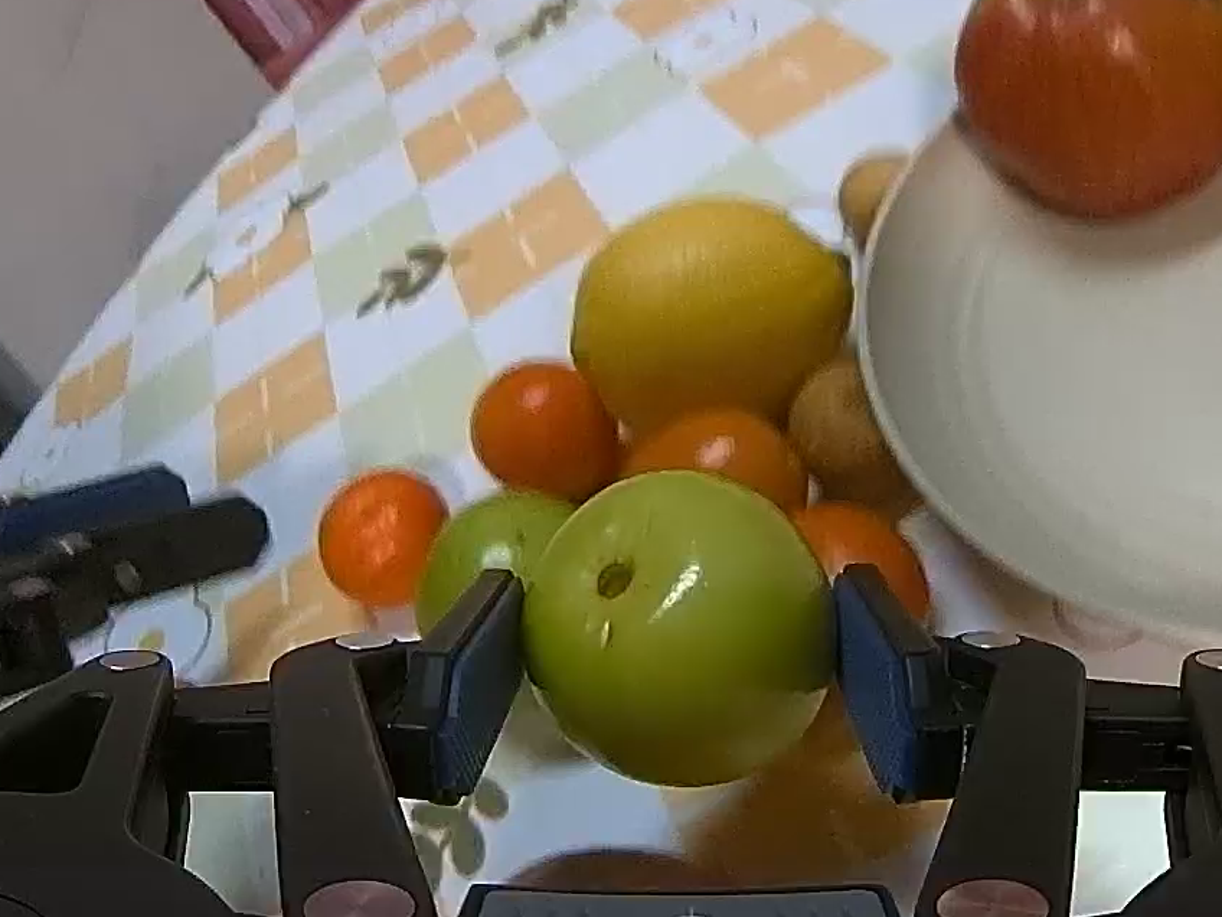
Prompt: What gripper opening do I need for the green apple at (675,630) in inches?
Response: 1.5

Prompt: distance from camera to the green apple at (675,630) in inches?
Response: 4.8

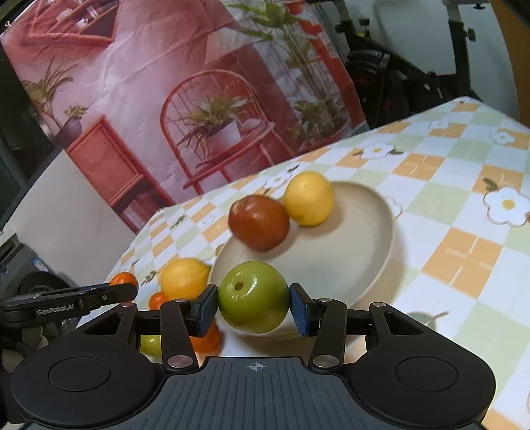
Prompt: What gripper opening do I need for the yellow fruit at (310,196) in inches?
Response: 2.1

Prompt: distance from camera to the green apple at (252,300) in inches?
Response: 4.8

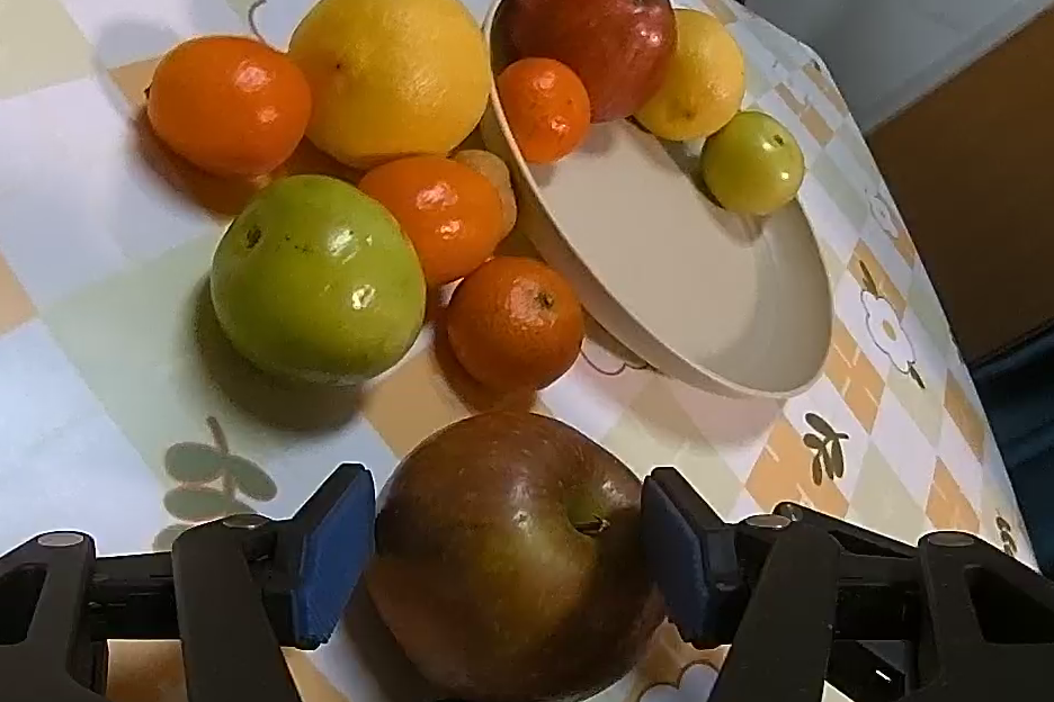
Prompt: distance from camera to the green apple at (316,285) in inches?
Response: 6.5

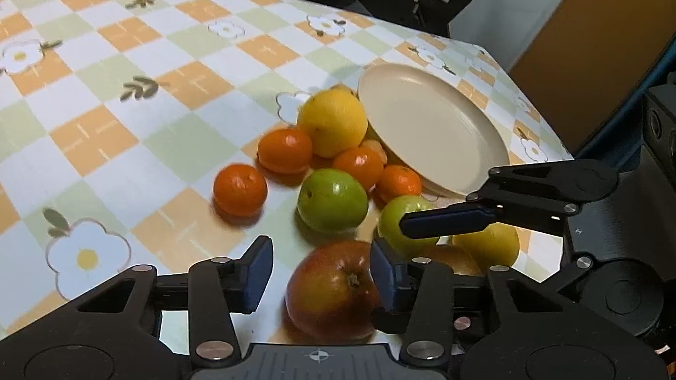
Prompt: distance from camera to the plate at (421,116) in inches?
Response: 15.5

